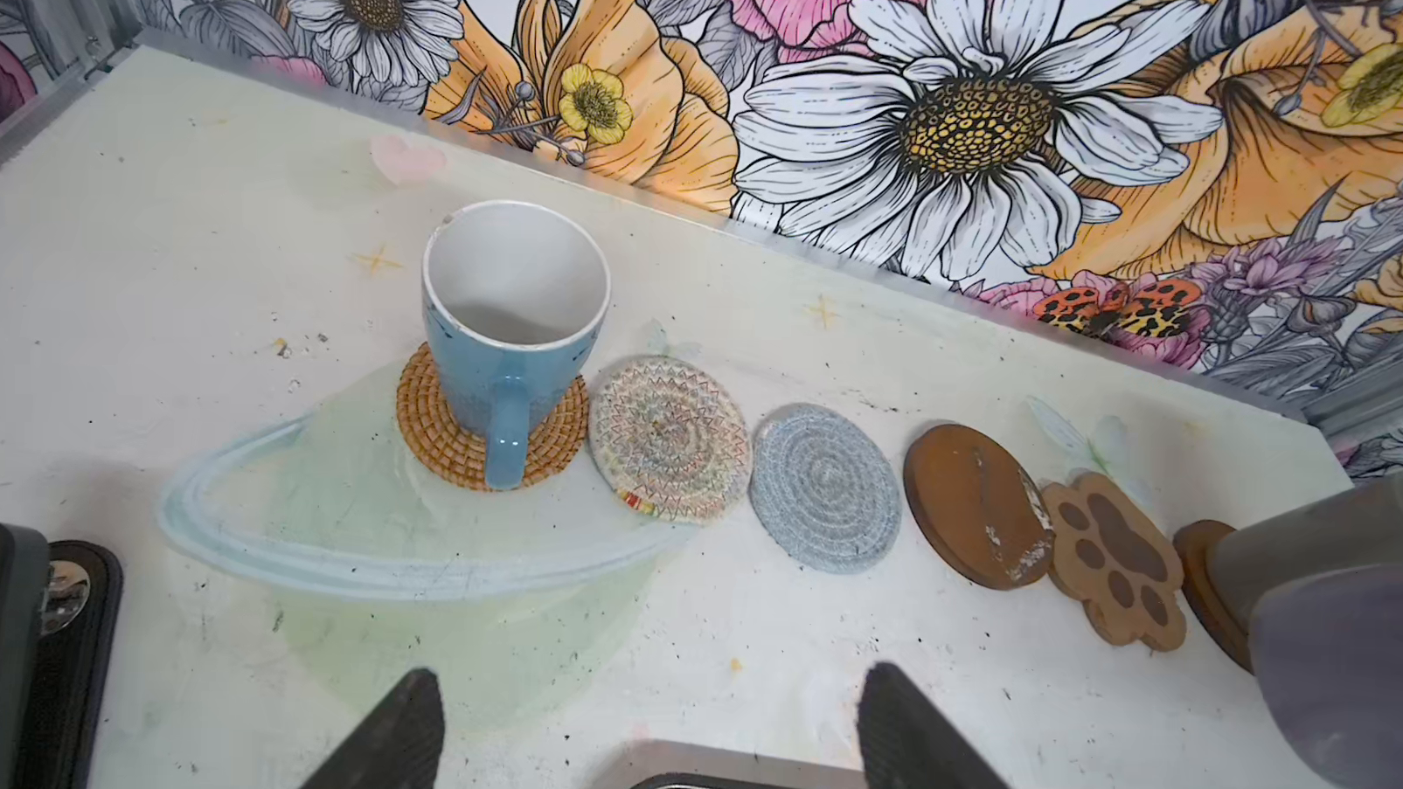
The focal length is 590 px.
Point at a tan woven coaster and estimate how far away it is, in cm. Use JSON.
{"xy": [428, 425], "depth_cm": 32.2}
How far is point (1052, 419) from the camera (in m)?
0.492
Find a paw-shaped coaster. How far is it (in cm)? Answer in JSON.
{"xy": [1119, 558], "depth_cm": 42.2}
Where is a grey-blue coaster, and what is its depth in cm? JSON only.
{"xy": [826, 486], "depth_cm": 38.0}
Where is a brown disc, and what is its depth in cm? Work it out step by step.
Location: (1195, 571)
Edges: (1202, 520), (1217, 644)
Size in pixels = √((1217 − 1202)² + (644 − 520)²) = 125 px
True size ≈ 8.8 cm
Depth = focal length × true size / size in pixels = 590 × 8.8 / 125 = 41.5 cm
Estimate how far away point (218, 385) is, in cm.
30.6
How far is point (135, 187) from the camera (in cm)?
35.2
